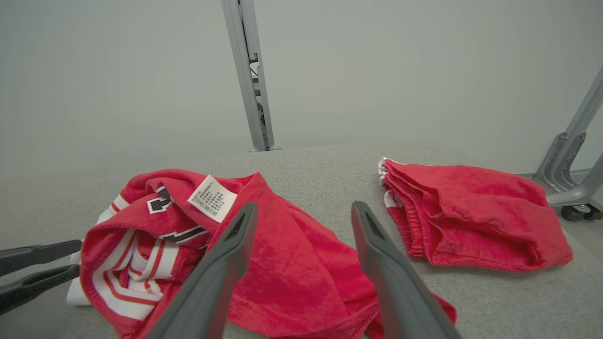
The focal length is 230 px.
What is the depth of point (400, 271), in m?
0.07
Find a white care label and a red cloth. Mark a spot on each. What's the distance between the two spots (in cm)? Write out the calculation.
White care label: at (212, 198), depth: about 17.5 cm
Red cloth: at (476, 219), depth: about 19.6 cm
Offset in the image plane: about 21.8 cm
Depth offset = 19.6 - 17.5 = 2.1 cm
Straight-line distance = sqrt(offset in the image plane^2 + depth offset^2) = sqrt(21.8^2 + 2.1^2) = 21.9 cm
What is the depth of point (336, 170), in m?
0.36
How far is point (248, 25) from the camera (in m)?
0.57
